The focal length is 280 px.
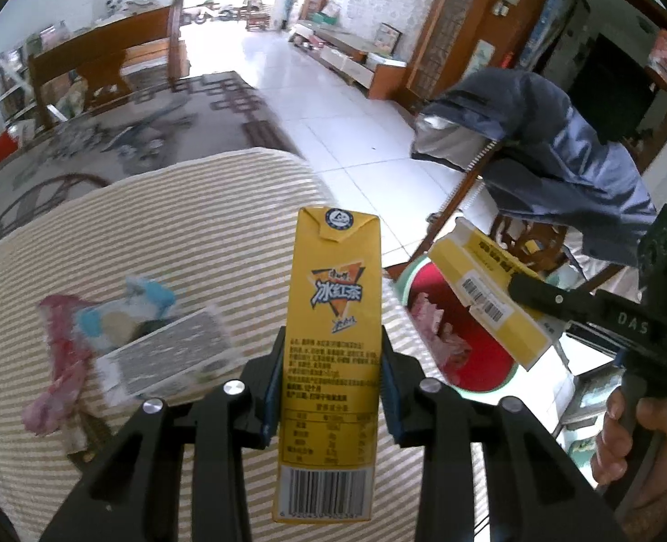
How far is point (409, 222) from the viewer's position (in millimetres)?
1434

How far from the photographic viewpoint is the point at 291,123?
171.2 cm

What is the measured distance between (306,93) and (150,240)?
228.9 centimetres

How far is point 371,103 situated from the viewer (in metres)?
2.12

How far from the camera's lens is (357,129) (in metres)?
1.82

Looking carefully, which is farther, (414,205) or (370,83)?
(370,83)

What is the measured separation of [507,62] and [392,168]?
45.22 inches

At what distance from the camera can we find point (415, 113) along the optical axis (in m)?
1.97

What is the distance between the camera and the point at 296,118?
175.5 cm

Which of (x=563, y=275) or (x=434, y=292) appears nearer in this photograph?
(x=434, y=292)

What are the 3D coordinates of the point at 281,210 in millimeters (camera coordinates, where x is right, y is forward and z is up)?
(-59, 305, 68)

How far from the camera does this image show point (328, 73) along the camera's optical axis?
236.5cm

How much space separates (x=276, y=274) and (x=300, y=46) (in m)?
3.73

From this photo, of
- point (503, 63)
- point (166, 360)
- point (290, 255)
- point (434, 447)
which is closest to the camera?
point (434, 447)

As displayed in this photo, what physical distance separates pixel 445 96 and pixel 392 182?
1106mm

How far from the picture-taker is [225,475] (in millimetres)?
47

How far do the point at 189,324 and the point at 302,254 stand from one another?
0.385ft

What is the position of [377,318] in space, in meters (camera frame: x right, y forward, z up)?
(0.016, 0.102, -0.018)

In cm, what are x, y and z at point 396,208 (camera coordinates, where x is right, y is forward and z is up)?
(34.5, 146.3, 33.9)

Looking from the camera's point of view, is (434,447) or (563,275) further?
(563,275)

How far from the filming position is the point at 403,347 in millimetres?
250

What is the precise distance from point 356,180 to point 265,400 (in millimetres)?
1540

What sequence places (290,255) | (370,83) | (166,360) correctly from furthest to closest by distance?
(370,83), (290,255), (166,360)
